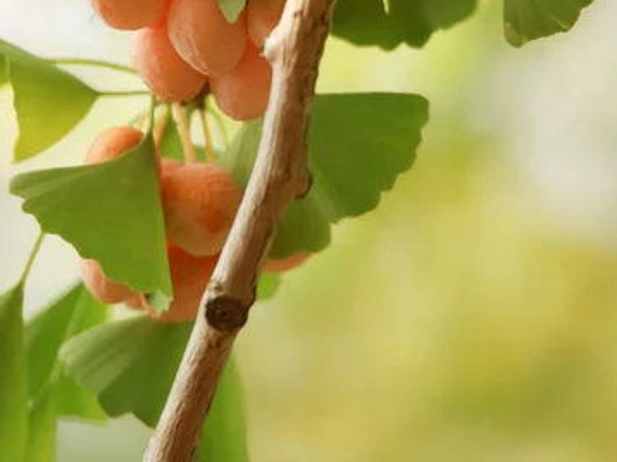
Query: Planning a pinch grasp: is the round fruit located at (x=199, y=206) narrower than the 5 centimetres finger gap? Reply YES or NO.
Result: YES.
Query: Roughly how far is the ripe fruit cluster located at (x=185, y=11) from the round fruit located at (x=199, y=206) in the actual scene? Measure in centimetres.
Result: 5.6 centimetres.
